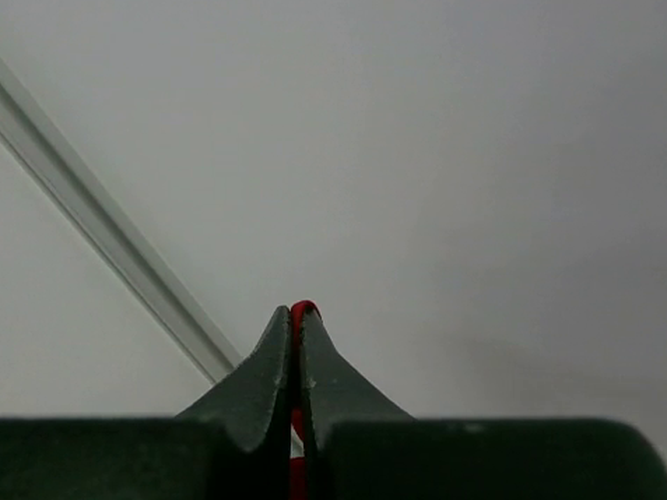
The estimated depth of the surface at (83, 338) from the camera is 43 centimeters.
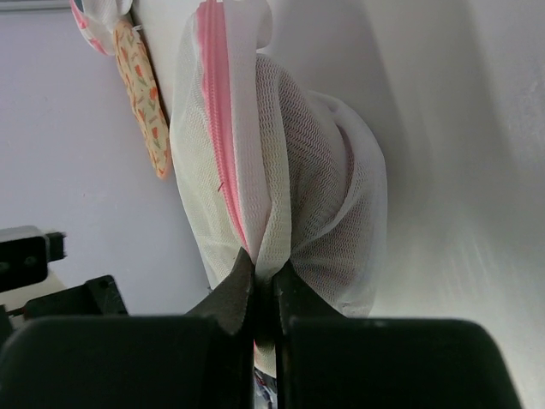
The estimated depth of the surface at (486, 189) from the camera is 12 centimeters.
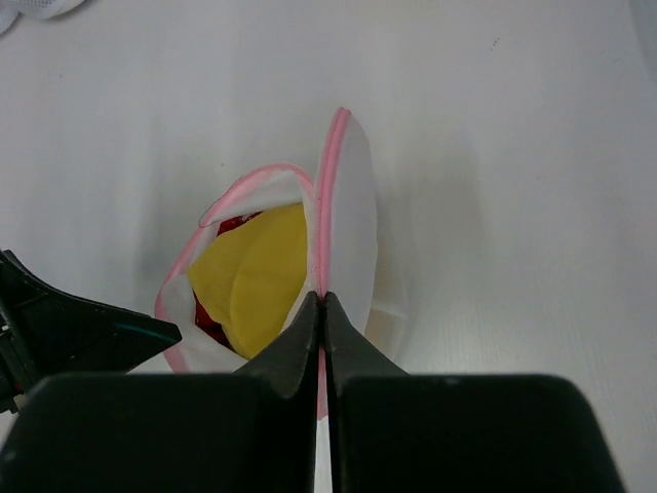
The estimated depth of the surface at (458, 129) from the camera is 36 centimeters.
